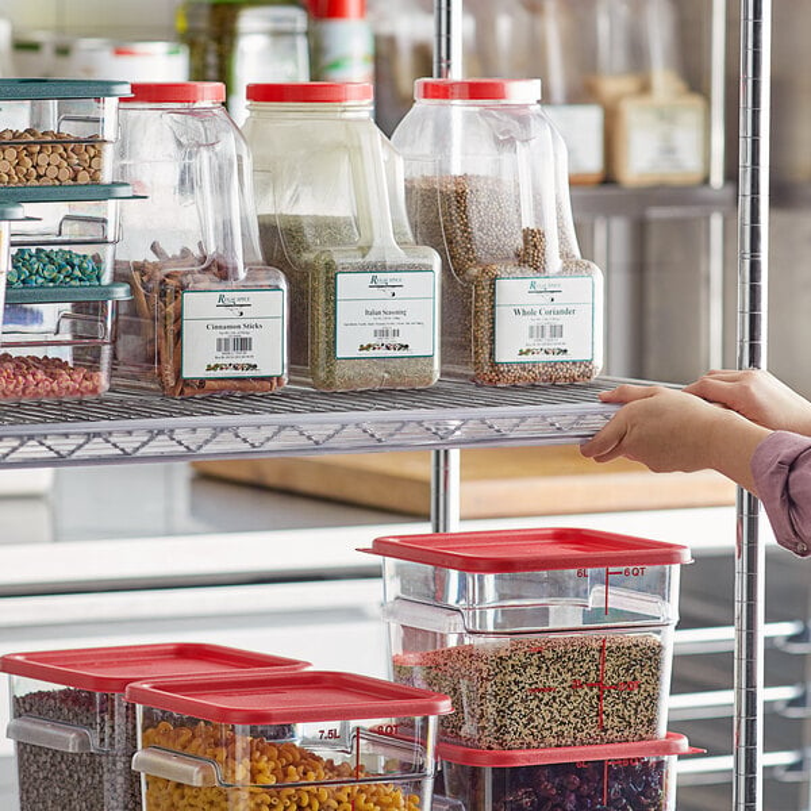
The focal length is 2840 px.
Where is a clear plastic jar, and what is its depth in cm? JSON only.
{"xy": [193, 253], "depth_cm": 224.9}
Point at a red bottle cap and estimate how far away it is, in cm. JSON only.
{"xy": [311, 92], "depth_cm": 231.5}
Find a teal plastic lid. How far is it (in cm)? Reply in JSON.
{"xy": [69, 293], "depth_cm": 217.6}
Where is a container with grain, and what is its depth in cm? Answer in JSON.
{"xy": [534, 634], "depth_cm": 231.0}
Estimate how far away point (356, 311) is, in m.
2.258
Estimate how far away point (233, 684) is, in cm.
226.2
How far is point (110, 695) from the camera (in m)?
2.284
